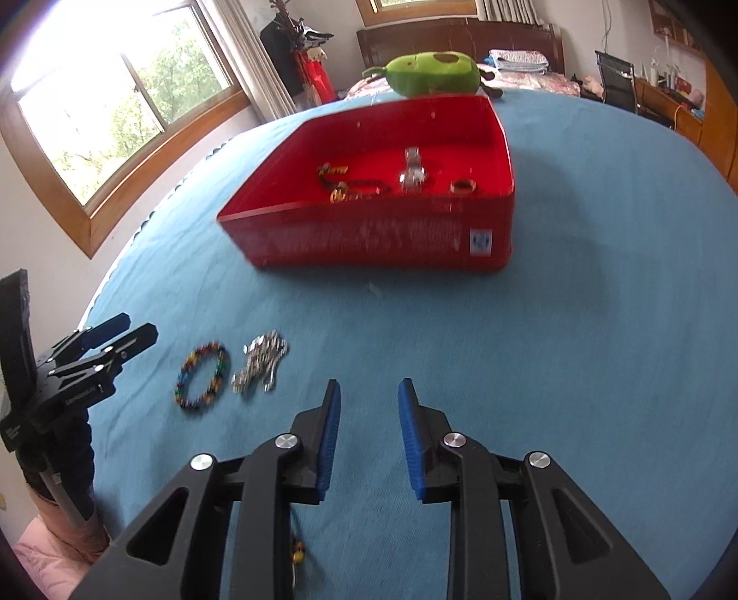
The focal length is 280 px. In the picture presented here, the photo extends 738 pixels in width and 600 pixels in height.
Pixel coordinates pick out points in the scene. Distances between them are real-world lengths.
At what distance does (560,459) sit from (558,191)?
0.778ft

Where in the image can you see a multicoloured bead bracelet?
(201, 376)

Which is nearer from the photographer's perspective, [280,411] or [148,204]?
[280,411]

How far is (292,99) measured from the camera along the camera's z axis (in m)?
1.646

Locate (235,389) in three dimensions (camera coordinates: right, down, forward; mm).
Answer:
(-102, 57, 192)

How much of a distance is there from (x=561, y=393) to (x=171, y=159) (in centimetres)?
175.5

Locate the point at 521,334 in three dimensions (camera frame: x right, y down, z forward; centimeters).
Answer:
(9.5, 1.2, 15.8)

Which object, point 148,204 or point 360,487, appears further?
point 148,204

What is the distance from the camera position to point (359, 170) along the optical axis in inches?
12.38

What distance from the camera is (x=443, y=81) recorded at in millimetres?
354

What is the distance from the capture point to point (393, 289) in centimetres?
20.3

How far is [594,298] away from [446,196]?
0.127 m

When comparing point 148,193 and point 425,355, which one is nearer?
point 425,355

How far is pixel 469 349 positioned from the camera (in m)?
0.164

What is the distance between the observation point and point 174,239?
38.7 cm

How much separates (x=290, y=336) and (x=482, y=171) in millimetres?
251

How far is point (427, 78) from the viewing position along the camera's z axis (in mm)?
361

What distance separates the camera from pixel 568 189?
210 millimetres

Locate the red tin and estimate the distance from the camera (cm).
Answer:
[369, 240], 19.5 cm

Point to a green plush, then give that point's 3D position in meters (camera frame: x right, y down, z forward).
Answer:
(433, 74), at (0.112, -0.418, 0.350)
